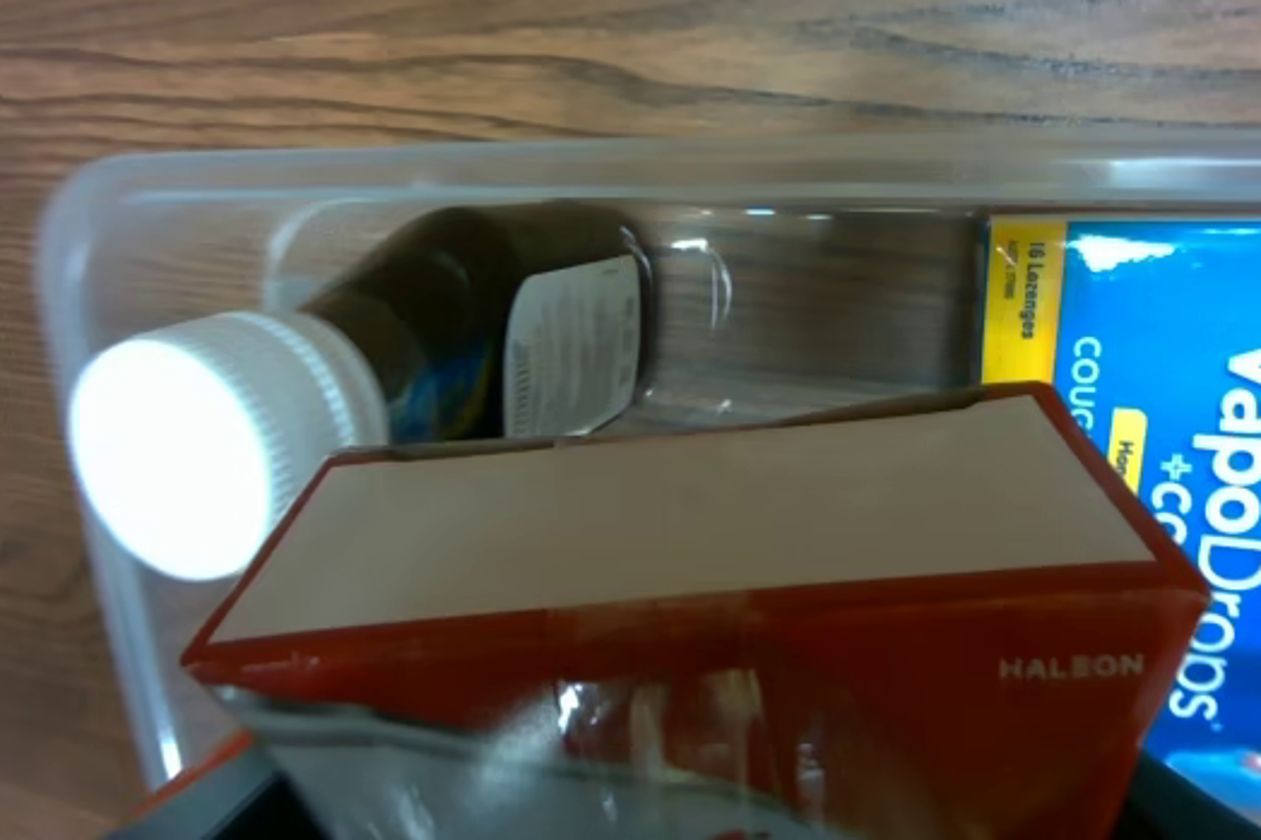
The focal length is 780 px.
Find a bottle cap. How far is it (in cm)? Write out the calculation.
Pixel: (217, 405)
Edge pixels: (104, 521), (325, 323)
Apparent size = √((325 - 104)² + (521 - 323)²) = 297 px
Real size ≈ 3.4 cm
Depth = focal length × real size / apparent size = 780 × 3.4 / 297 = 8.9 cm
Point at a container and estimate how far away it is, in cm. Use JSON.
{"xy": [809, 237], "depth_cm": 17.4}
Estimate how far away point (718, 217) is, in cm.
17.9
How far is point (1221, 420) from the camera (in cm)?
12.9
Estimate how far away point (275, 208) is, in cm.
21.2
